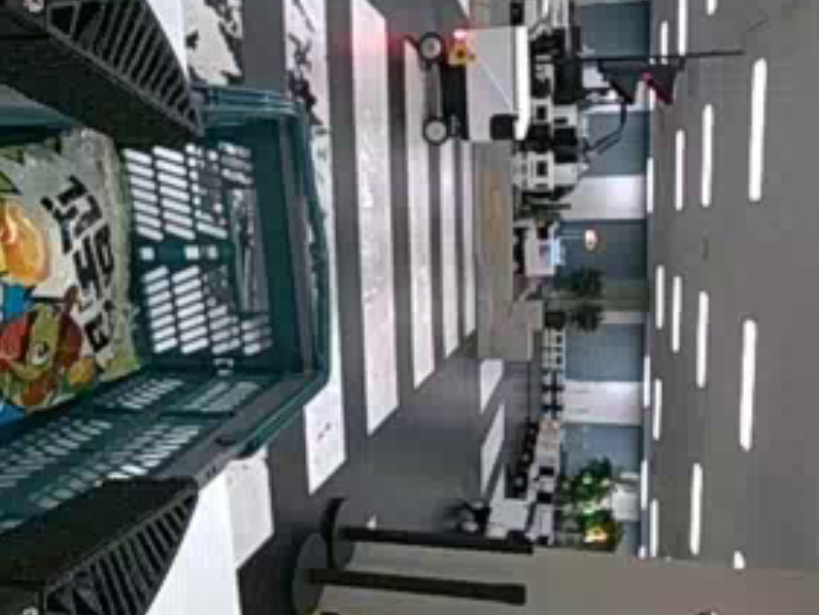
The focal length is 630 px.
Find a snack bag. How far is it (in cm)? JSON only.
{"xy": [16, 310], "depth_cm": 32.0}
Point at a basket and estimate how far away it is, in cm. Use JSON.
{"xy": [228, 220], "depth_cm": 44.8}
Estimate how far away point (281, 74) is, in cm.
233.4
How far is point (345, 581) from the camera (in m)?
2.451
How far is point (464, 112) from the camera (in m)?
4.383
